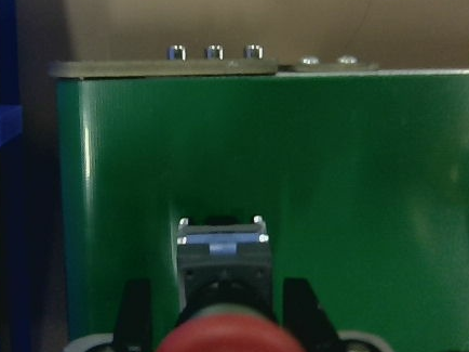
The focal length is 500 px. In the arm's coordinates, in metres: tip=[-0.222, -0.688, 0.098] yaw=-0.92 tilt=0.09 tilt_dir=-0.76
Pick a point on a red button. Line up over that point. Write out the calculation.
Red button: at (220, 351)
Going straight down, the gripper lands at: (185, 224)
Gap right in the picture ~ -0.006 m (as if seen from straight overhead; perspective puts the point's pixel right of the landing spot)
Gap up in the picture ~ 0.015 m (as if seen from straight overhead; perspective puts the point's pixel below the landing spot)
Picture right, in the arm's axes = (cos(yaw), sin(yaw)) = (cos(-0.92), sin(-0.92)) = (0.606, -0.796)
Picture up, in the arm's axes = (-sin(yaw), cos(yaw)) = (0.796, 0.606)
Move = gap right * picture right + gap up * picture up = -0.006 * (0.606, -0.796) + 0.015 * (0.796, 0.606) = (0.008, 0.014) m
Target = tip + move = (-0.222, -0.688) + (0.008, 0.014) = (-0.214, -0.674) m
Distance to move = sqrt(0.008**2 + 0.014**2) = 0.016 m
Lined up to begin with (within 0.02 m)? 0.016 < 0.02, so yes
